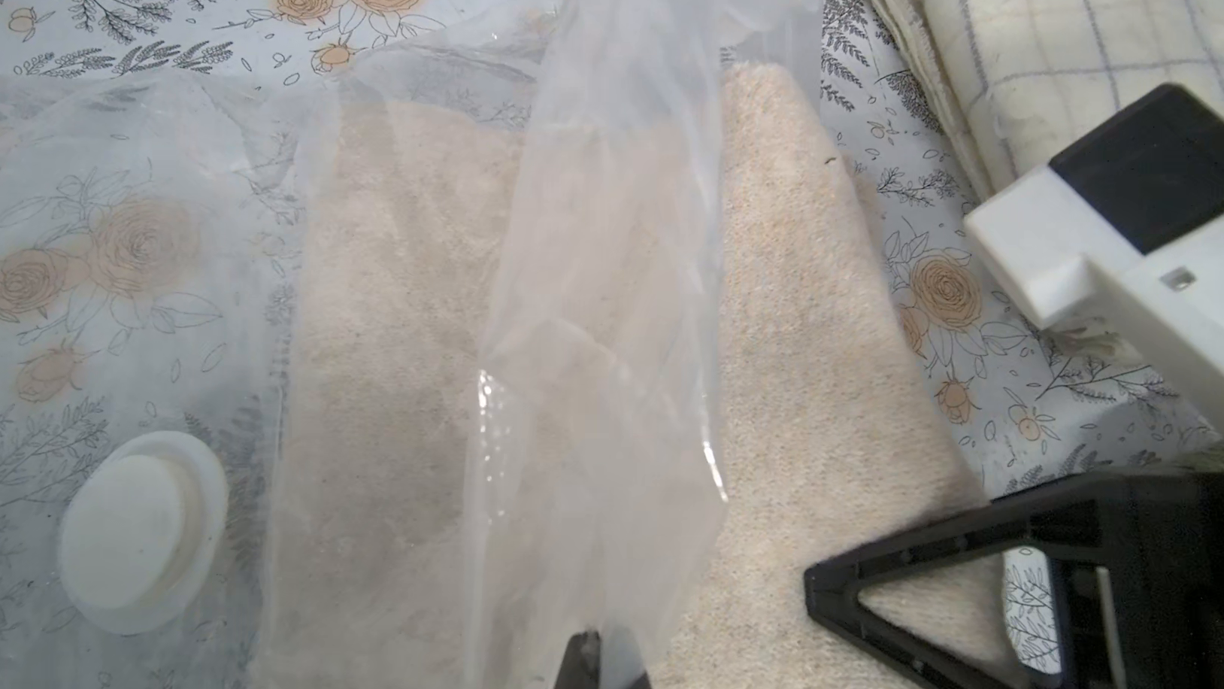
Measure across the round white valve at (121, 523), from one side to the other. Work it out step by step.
True size ≈ 5.3 cm
Opposite edges: (68, 506), (214, 554)
Size in pixels = √((214 - 68)² + (554 - 506)²) = 154 px
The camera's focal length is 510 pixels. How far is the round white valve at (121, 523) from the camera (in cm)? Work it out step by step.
Distance = focal length × true size / size in pixels = 510 × 5.3 / 154 = 17.6 cm
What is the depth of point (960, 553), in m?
0.130
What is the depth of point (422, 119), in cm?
24.1
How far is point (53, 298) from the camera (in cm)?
19.8
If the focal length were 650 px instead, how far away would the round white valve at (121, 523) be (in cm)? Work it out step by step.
Distance = focal length × true size / size in pixels = 650 × 5.3 / 154 = 22.4 cm
